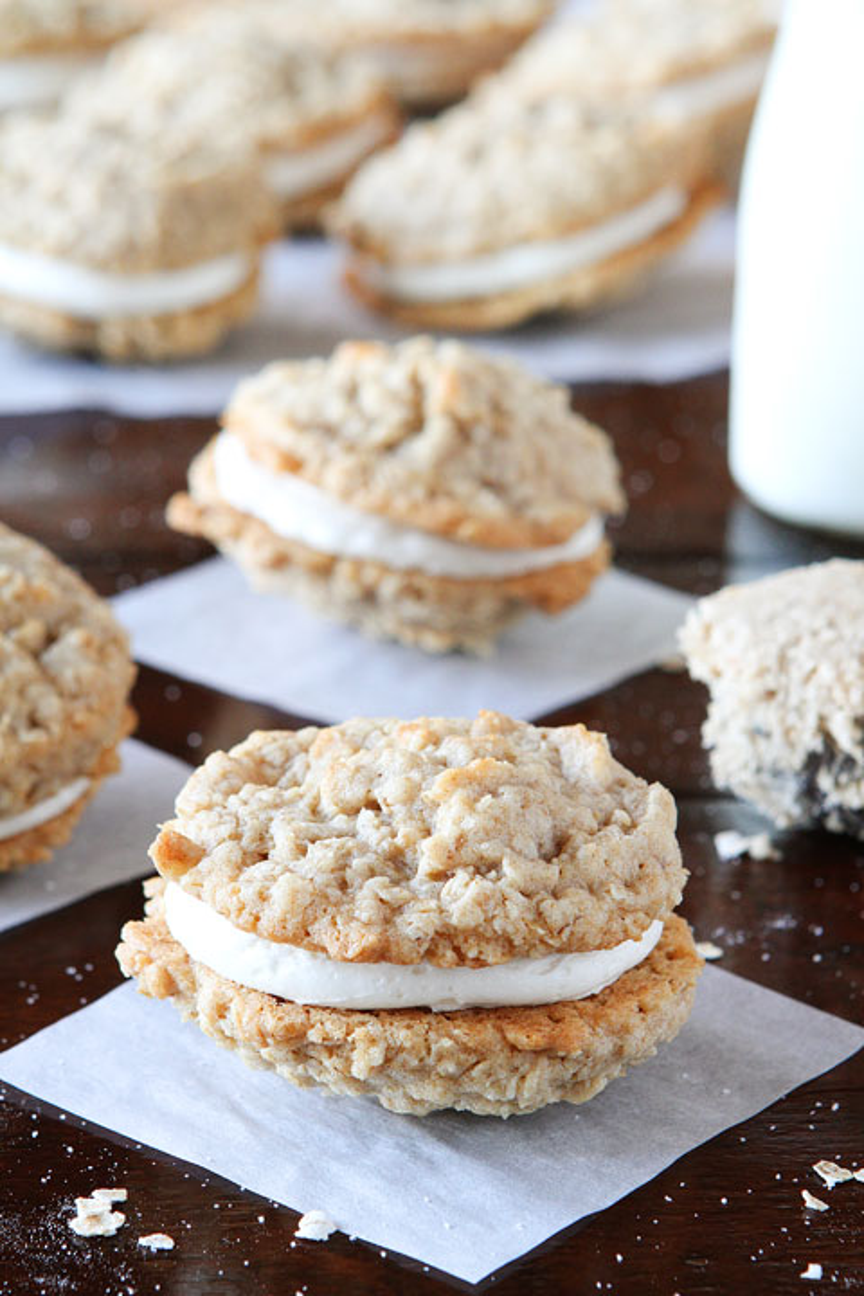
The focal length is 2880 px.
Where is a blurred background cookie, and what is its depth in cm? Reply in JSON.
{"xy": [407, 490], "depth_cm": 48.6}
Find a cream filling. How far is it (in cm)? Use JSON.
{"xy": [389, 976], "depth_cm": 35.7}
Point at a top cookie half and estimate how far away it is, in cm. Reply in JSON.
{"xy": [425, 843], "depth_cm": 36.2}
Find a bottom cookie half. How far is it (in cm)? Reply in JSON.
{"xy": [425, 1035], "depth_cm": 35.6}
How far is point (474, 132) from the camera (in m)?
0.68
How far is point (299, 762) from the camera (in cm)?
39.0
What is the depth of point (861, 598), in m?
0.45
